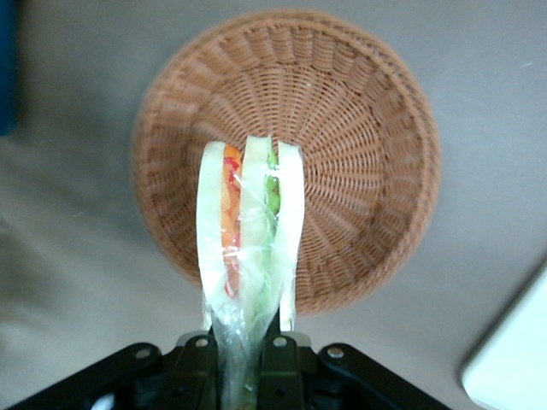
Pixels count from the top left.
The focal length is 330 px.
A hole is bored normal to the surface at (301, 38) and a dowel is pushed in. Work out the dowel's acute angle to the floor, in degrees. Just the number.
30
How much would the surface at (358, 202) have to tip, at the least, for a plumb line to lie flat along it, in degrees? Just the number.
87
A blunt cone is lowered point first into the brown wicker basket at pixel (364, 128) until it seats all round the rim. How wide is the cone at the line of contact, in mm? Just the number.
270
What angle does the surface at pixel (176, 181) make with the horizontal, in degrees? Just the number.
48
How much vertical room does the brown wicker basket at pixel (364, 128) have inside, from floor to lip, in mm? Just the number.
43
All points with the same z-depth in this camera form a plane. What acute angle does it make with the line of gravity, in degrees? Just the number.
74
